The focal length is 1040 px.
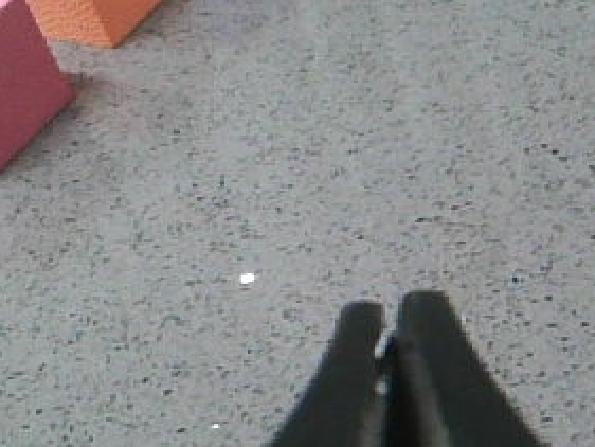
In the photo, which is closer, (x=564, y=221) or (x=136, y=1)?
(x=564, y=221)

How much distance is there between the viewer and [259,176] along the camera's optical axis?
414 millimetres

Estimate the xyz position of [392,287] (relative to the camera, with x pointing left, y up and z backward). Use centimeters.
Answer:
(-3.2, -2.1, -35.7)

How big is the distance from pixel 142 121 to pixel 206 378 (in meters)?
0.149

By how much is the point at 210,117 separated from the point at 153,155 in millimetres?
30

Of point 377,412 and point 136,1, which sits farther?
point 136,1

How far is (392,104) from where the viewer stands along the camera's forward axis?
42.5cm

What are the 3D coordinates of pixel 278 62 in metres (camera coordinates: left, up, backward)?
(0.009, 0.072, -0.468)

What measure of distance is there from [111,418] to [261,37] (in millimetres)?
205

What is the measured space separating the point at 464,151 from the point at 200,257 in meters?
0.106

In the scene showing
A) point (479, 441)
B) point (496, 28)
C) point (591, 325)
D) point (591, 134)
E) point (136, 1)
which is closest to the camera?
point (479, 441)

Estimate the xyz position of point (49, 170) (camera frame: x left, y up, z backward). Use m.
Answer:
(0.104, 0.023, -0.452)

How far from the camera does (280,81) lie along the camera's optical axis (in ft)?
1.499

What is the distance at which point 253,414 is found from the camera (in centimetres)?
33.6

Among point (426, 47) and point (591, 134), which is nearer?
point (591, 134)

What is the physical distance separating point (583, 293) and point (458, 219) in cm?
5.6

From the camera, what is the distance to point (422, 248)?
14.39 inches

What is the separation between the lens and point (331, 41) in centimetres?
47.0

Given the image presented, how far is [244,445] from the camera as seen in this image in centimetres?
32.9

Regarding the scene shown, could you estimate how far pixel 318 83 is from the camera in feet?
1.473

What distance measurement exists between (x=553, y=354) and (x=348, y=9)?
0.732ft

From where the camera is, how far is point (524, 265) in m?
0.348

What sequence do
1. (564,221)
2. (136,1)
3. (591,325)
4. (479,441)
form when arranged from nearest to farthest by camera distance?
1. (479,441)
2. (591,325)
3. (564,221)
4. (136,1)
